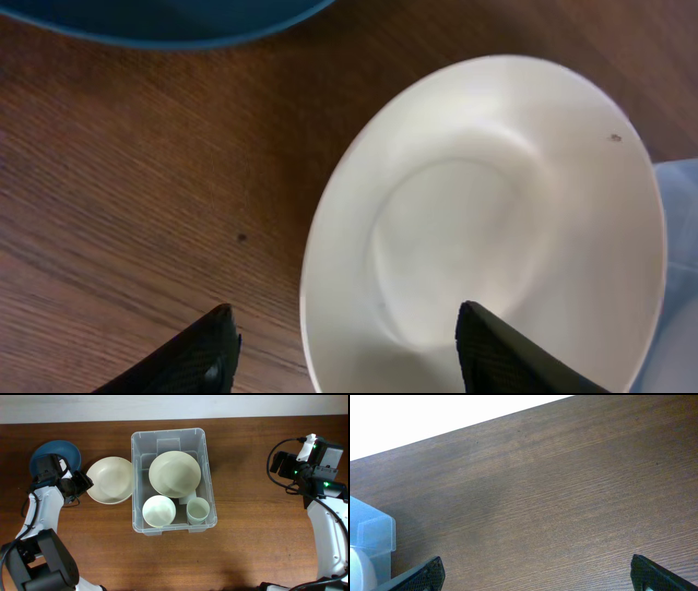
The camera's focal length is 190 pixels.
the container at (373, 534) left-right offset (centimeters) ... left by 30.7
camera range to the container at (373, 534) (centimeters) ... 35.5
